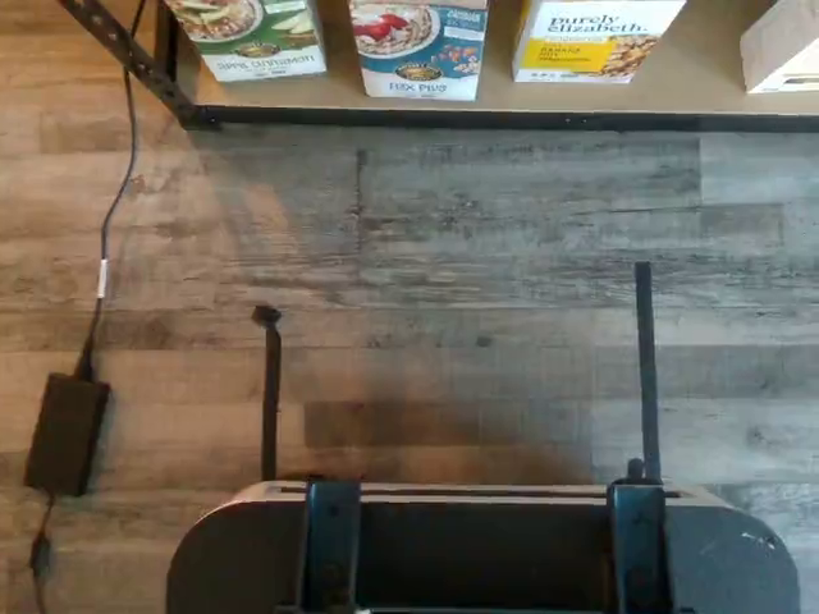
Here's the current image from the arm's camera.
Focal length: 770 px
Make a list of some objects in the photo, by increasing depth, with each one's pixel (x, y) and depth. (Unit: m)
blue oatmeal box: [410, 49]; 0.760 m
white and yellow granola box: [570, 41]; 0.768 m
white box: [238, 40]; 0.779 m
white box: [779, 53]; 0.800 m
black power adapter: [63, 447]; 0.942 m

